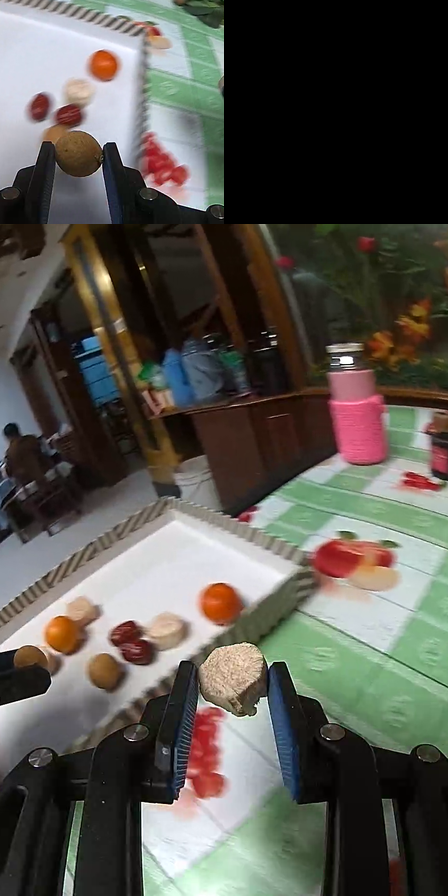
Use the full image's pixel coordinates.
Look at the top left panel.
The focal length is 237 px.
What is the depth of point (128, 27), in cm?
28.5
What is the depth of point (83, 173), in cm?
11.5
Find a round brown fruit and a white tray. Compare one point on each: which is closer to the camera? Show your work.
Round brown fruit: at (79, 154), depth ≈ 11.1 cm
White tray: at (12, 35), depth ≈ 27.8 cm
Comparison: 11.1 < 27.8
Closer: round brown fruit
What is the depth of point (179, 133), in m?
0.231
